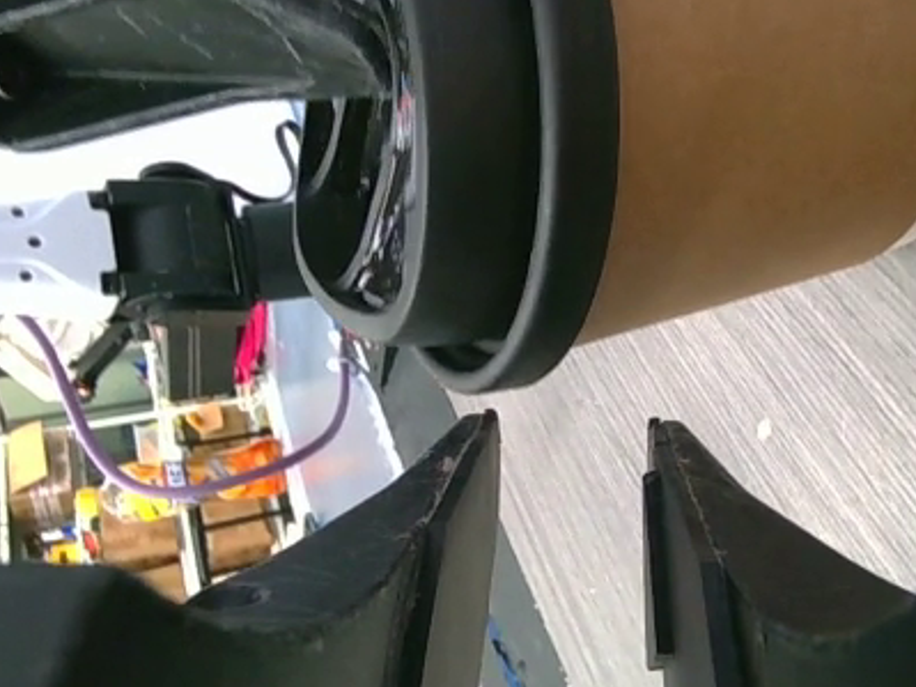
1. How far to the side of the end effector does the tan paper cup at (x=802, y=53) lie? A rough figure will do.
It's 33 mm right.
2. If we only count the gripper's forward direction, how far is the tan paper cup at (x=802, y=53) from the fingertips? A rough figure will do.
Still 27 mm.
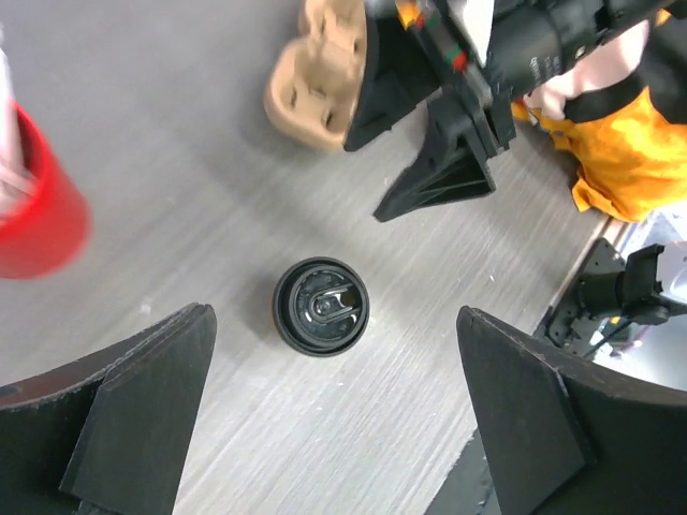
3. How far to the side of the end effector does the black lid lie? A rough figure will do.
It's 16 mm left.
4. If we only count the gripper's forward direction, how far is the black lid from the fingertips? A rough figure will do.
Still 122 mm.
